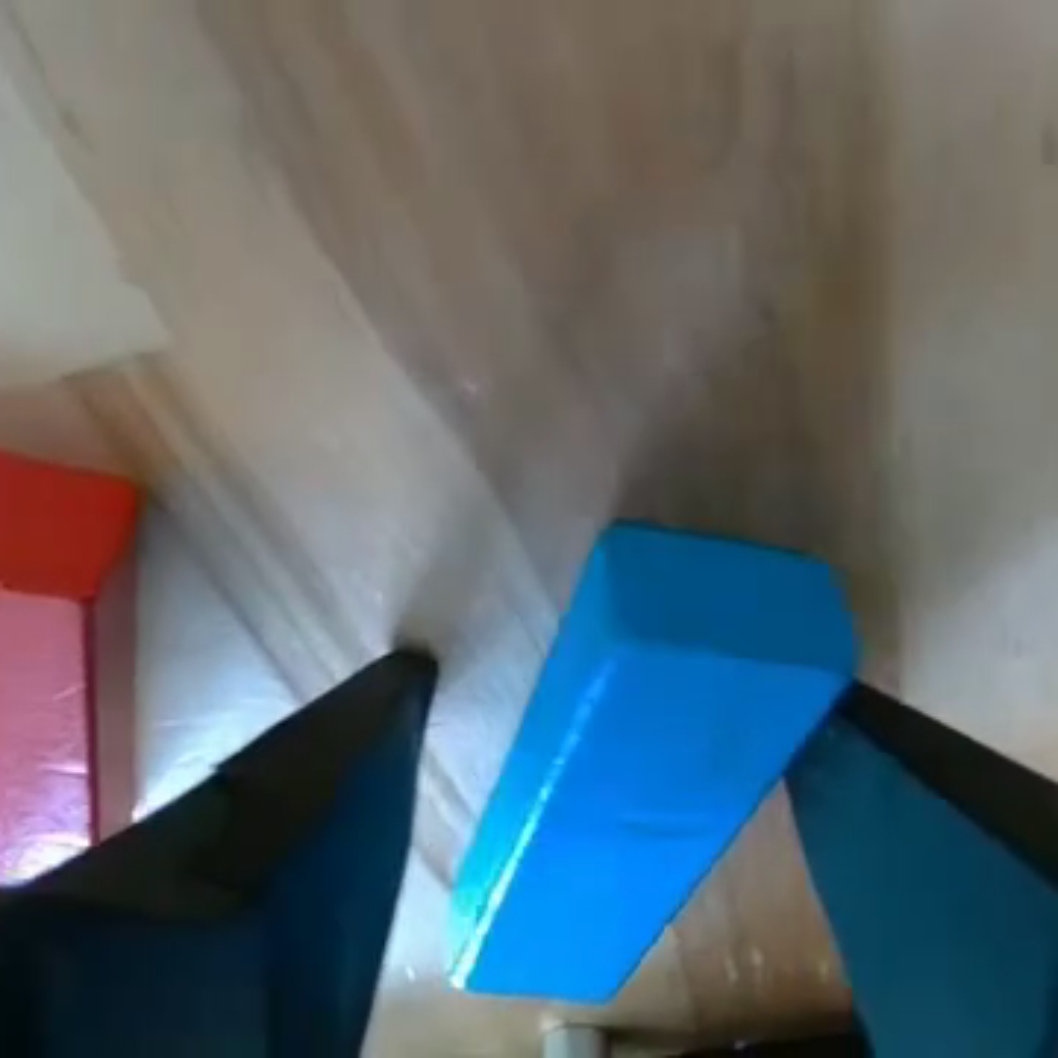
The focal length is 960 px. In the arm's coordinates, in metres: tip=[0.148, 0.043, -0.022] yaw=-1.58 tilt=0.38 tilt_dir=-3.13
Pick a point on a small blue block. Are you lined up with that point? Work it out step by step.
Small blue block: at (703, 656)
Going straight down, the gripper lands at: (617, 703)
Gap right in the picture ≈ 0.004 m
Gap up in the picture ≈ 0.027 m
Picture right, in the arm's axes = (cos(yaw), sin(yaw)) = (cos(-1.58), sin(-1.58)) = (-0.009, -1.000)
Picture up, in the arm's axes = (-sin(yaw), cos(yaw)) = (1.000, -0.009)
Move = gap right × picture right + gap up × picture up = 0.004 × (-0.009, -1.000) + 0.027 × (1.000, -0.009) = (0.027, -0.004) m
Target = tip + move = (0.148, 0.043) + (0.027, -0.004) = (0.175, 0.039) m
Distance to move = √(0.027² + (-0.004)²) = 0.027 m
Lined up (within 0.02 m)? 0.027 ≥ 0.02, so no
